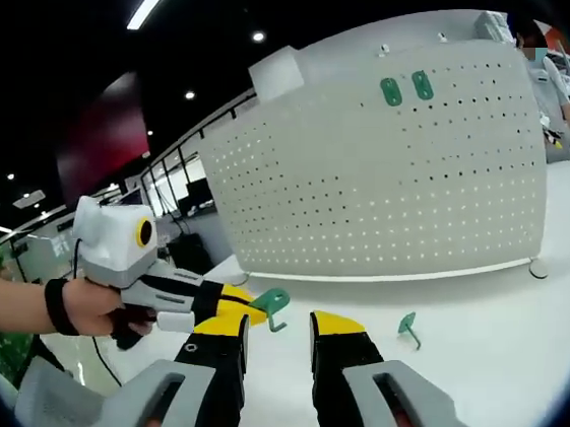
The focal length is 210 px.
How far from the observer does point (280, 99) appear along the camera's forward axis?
13.44 inches

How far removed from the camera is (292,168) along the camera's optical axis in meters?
0.382

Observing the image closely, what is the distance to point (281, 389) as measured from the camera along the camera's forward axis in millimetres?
203

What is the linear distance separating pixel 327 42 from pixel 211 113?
9.312 feet

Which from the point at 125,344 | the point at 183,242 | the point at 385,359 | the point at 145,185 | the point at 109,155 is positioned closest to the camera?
the point at 385,359

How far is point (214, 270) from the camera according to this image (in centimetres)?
65.4

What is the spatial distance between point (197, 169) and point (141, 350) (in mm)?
5065

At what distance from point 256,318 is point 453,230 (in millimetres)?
317

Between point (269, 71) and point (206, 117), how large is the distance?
89.02 inches

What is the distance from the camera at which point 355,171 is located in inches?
12.80

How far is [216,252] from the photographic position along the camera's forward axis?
249.1 cm

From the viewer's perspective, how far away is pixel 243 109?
3.597 m

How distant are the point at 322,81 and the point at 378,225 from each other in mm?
254

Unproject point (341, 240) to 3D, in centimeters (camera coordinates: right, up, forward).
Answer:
(10.4, -5.0, 38.1)

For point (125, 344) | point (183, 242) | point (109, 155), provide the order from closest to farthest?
point (125, 344)
point (109, 155)
point (183, 242)

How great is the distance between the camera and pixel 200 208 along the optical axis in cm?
274.8

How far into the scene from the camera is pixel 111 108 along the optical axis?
0.499 meters

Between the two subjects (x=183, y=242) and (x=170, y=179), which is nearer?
(x=183, y=242)

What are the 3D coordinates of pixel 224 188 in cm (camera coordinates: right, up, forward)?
(-14.3, 6.0, 49.1)

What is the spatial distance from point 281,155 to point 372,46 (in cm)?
276.1

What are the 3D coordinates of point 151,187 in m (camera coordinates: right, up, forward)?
(-4.061, 0.811, 5.637)

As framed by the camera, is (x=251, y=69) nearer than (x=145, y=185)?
Yes

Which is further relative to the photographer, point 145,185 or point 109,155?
point 145,185
